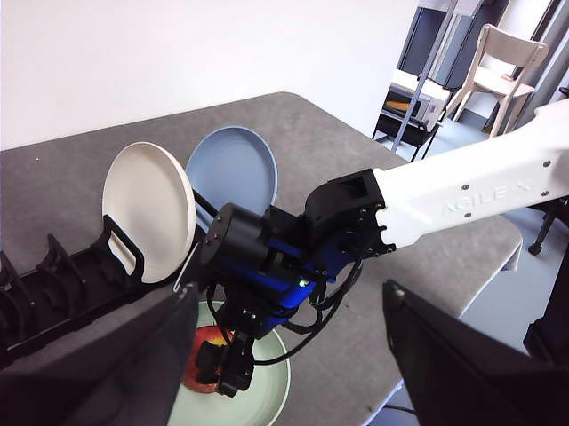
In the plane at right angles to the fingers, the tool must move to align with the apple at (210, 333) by four inches left and nine inches down.
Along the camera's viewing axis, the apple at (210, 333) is nineteen inches out.
